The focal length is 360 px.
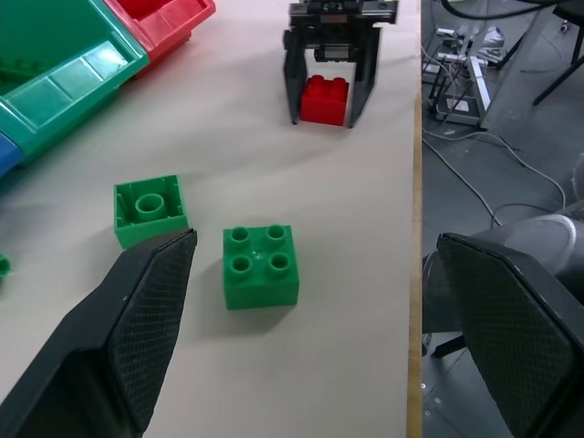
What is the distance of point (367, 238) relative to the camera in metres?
0.193

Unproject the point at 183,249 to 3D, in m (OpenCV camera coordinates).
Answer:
(-0.028, 0.008, 0.093)

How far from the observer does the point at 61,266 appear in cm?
17.3

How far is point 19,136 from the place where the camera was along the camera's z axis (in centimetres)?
18.4

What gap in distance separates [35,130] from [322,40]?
196 millimetres

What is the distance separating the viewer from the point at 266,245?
16.1 cm

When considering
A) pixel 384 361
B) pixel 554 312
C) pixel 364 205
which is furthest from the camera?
pixel 364 205

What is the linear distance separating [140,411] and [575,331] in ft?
0.254

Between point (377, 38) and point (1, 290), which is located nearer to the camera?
point (1, 290)

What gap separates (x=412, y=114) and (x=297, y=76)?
0.307 feet

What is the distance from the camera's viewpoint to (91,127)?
253mm

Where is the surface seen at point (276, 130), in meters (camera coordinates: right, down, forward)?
(-0.011, -0.064, 0.256)

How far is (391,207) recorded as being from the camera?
209mm

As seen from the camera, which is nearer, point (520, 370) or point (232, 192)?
point (520, 370)

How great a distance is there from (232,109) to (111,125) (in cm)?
8.7

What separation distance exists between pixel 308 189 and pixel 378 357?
105mm

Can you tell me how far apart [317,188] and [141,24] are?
0.611 feet

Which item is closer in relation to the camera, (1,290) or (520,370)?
(520,370)

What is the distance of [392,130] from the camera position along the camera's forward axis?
261 mm

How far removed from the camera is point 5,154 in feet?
0.577

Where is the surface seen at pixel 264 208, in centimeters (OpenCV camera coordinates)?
(-1.6, -0.7, 20.5)

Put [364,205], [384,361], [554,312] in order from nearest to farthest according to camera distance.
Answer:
[554,312] < [384,361] < [364,205]

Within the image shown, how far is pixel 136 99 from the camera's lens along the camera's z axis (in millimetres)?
279
